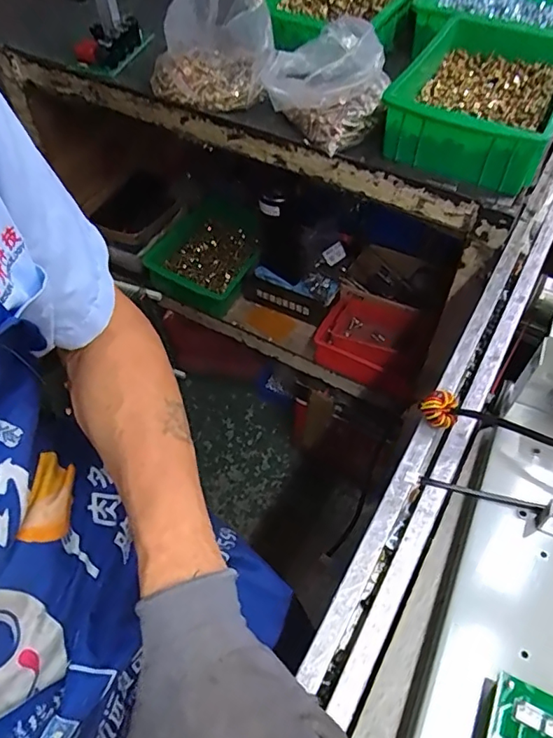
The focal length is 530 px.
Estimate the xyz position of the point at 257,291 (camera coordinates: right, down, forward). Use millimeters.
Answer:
(-37, -147, 1005)

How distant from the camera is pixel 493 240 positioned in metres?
0.568

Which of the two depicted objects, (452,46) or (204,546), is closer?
(204,546)

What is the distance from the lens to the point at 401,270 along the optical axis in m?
1.000

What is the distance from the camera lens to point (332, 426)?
3.432 ft

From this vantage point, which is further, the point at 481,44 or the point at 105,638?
the point at 481,44

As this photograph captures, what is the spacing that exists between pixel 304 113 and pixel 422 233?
0.479m

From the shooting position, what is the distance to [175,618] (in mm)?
313

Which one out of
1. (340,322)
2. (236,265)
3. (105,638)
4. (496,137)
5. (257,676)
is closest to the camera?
(257,676)

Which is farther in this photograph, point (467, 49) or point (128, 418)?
point (467, 49)

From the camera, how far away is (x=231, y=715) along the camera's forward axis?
27.6 centimetres

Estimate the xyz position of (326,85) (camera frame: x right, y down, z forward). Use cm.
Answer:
(5.3, -30.2, 56.3)

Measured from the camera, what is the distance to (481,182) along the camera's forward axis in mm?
587

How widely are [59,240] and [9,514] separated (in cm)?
19.0

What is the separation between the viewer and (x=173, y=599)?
319 mm

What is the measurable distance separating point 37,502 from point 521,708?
34.7 centimetres

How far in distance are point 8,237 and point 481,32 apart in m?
0.610

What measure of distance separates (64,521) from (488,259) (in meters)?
0.503

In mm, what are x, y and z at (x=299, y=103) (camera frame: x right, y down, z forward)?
(27, -313, 624)

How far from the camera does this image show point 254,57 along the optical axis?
0.640 m

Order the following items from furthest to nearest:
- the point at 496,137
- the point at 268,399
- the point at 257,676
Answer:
the point at 268,399 → the point at 496,137 → the point at 257,676

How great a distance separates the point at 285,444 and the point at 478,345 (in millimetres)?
783

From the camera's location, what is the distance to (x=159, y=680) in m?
0.300
